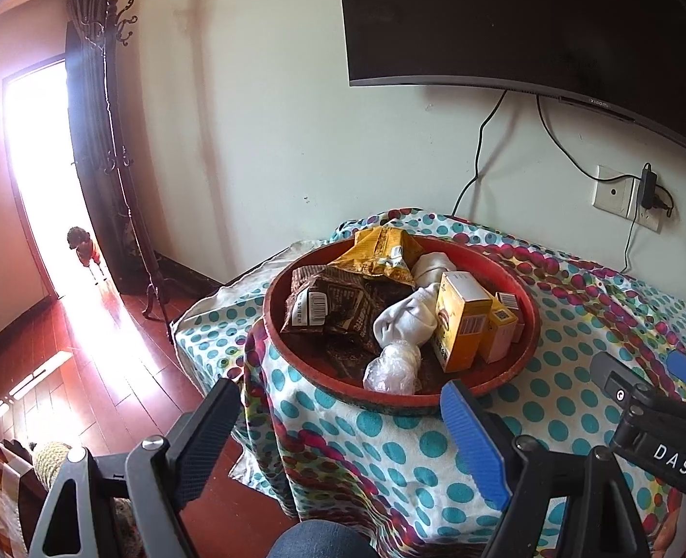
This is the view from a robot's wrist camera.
Along the camera's viewing axis, the tall yellow box at [461, 319] is 9.4 inches out.
The depth gap between the brown snack bag at [335, 302] and the farther coat stand at [121, 156] is 24.2 inches.
Between the yellow snack bag at [384, 253] and the spot at pixel [376, 481], the more distant from the lens is the yellow snack bag at [384, 253].
The vector from the white sock at [405, 319] to the brown snack bag at [335, 302] has a length of 3.0 inches.
Straight-line distance, the round red tray at [524, 297] to the coat stand at [121, 156]: 55.9 inches.
A string stretched from the tall yellow box at [461, 319] to the yellow snack bag at [384, 253] would measure 7.0 inches.
The distance separating the spot at pixel [191, 523] and the spot at pixel [582, 256] is roughly 46.6 inches.
Of the two, the spot at pixel [255, 465] and the round red tray at [524, 297], the one nearest the camera is the round red tray at [524, 297].
